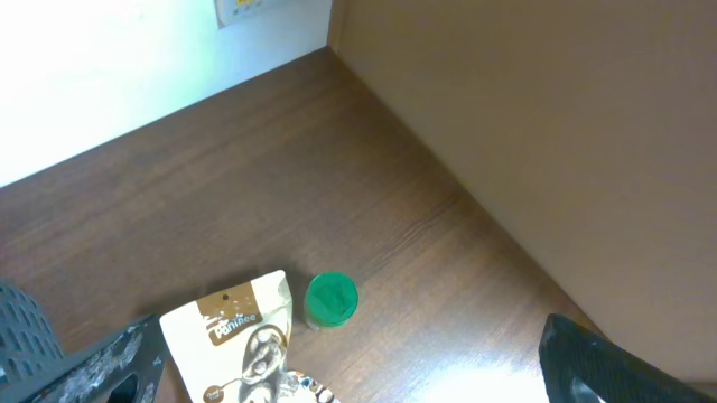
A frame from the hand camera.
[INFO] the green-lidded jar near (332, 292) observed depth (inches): 17.8
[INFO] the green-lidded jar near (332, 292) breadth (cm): 6.5
